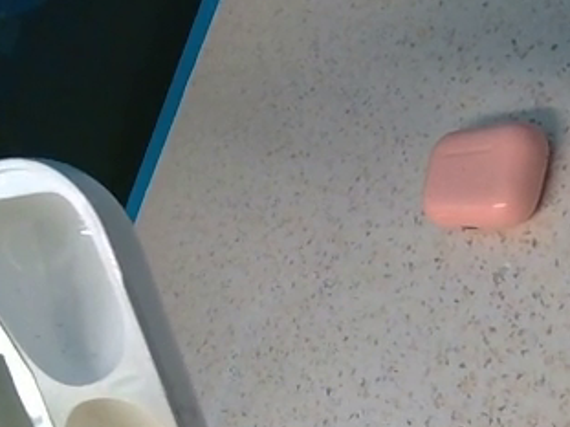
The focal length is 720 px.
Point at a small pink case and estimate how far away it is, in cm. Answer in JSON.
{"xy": [486, 173], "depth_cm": 29.2}
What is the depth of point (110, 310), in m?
0.086
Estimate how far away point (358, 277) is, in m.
0.379
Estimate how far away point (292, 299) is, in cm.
42.6
